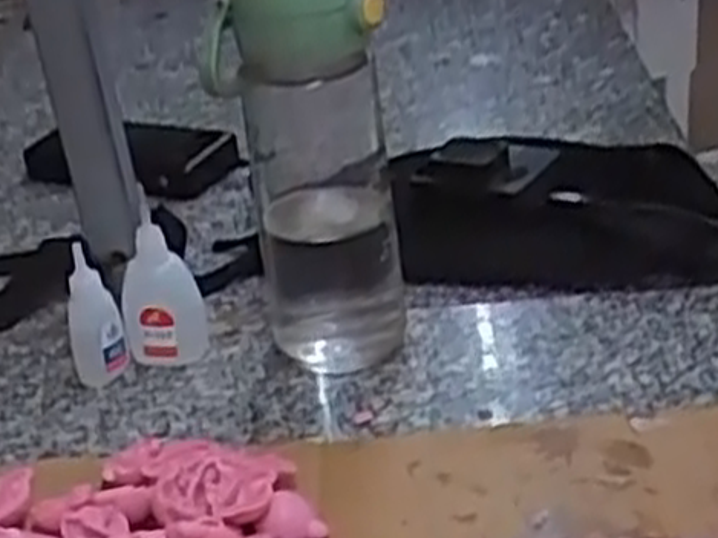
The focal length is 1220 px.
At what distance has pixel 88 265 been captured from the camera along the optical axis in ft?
2.011

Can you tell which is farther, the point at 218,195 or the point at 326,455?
the point at 218,195

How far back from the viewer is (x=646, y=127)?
844mm

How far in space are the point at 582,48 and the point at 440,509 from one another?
533 mm

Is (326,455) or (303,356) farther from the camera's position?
(303,356)

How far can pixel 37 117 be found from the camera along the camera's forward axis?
953 mm

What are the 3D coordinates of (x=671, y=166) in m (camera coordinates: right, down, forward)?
(0.187, -0.061, 0.744)

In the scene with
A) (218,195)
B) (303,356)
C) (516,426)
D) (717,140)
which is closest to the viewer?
(516,426)

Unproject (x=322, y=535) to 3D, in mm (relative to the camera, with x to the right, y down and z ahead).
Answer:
(-16, 114, 516)

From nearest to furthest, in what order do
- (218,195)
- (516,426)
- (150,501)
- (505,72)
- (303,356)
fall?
(150,501), (516,426), (303,356), (218,195), (505,72)

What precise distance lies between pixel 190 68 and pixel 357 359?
0.424 metres

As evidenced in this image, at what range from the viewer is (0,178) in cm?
87.4

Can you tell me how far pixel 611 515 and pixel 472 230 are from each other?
0.798 ft

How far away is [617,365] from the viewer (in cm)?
61.2

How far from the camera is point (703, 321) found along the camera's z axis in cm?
63.6

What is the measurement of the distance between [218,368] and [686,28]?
1280mm

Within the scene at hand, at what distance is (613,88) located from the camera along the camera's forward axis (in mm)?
901

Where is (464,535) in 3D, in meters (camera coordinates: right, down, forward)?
(0.045, 0.112, 0.511)

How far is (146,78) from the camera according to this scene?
934 mm

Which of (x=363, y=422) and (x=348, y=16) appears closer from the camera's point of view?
(x=348, y=16)

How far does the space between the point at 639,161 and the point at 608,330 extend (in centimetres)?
15.4

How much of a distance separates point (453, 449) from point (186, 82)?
0.489 m

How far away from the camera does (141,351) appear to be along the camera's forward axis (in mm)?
642
